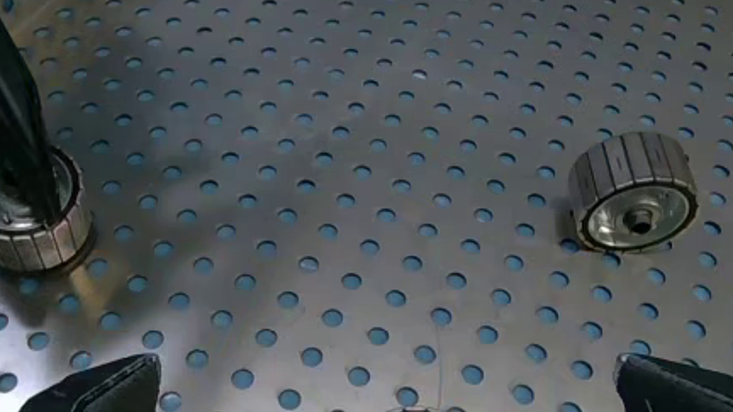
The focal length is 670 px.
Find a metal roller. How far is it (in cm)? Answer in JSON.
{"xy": [632, 183], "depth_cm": 20.8}
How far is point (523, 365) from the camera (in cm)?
20.7
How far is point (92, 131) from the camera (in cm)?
24.8
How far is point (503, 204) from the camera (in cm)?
24.1
